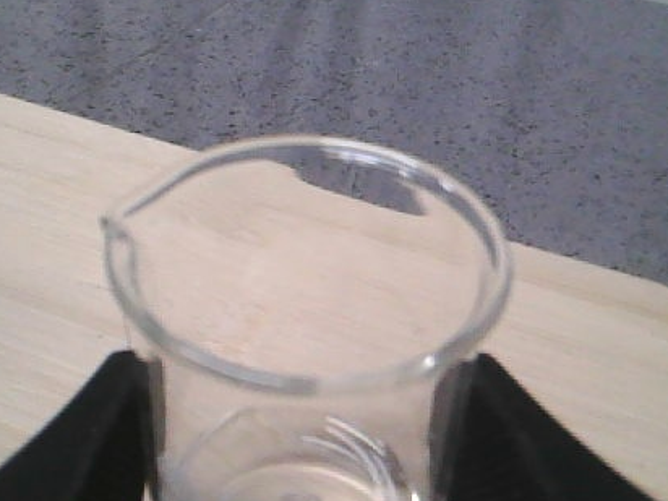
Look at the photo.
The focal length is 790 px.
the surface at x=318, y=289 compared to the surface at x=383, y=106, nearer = surface at x=318, y=289
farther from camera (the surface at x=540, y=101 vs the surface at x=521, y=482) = surface at x=540, y=101
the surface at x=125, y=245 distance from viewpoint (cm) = 8
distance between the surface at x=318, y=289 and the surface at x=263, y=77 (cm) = 23
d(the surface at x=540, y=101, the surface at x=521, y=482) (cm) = 28
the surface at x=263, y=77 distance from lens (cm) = 33
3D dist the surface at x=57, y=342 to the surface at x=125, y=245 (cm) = 10
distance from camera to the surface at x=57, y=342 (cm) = 17
